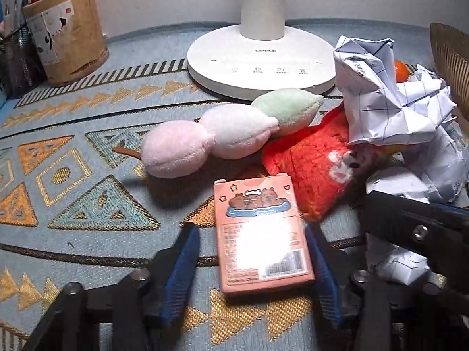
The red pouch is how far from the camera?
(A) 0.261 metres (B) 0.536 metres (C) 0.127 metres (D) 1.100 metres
(C) 0.127 metres
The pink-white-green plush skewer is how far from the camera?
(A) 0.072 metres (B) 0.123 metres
(B) 0.123 metres
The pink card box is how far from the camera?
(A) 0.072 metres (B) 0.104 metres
(B) 0.104 metres
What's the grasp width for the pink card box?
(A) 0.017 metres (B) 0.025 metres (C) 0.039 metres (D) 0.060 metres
(C) 0.039 metres
